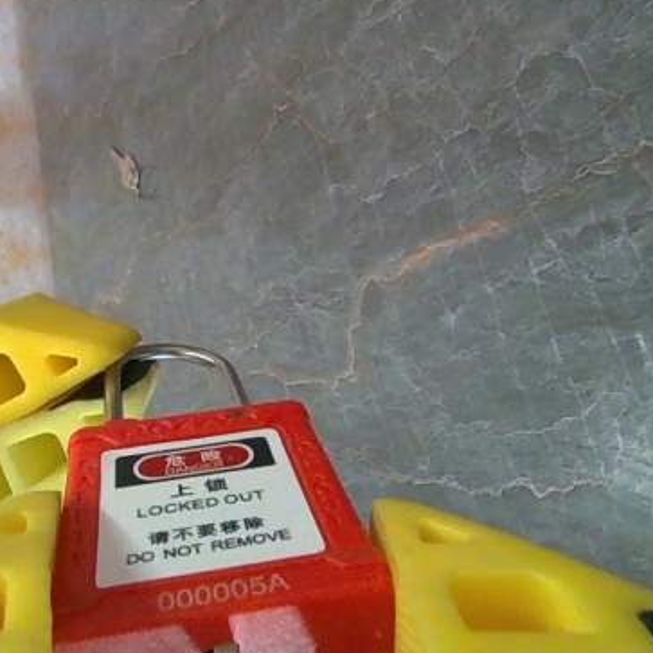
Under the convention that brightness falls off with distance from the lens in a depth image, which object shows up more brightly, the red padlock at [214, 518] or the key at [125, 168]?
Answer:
the red padlock
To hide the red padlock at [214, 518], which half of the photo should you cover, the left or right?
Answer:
left
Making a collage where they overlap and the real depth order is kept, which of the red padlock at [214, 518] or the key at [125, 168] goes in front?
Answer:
the red padlock
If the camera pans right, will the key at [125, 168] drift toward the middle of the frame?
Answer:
no
